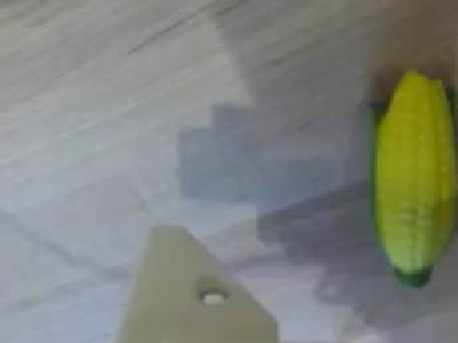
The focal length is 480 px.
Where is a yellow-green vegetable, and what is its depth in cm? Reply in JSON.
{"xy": [414, 137], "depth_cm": 19.0}
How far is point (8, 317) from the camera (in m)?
0.262
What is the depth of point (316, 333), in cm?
26.5
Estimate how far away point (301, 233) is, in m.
0.236
